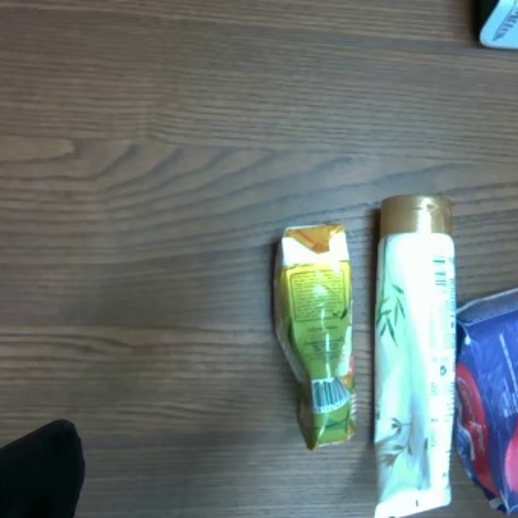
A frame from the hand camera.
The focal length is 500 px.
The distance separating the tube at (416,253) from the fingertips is 22 centimetres.
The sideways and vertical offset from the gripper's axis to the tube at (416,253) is 5 centimetres right and 5 centimetres down.
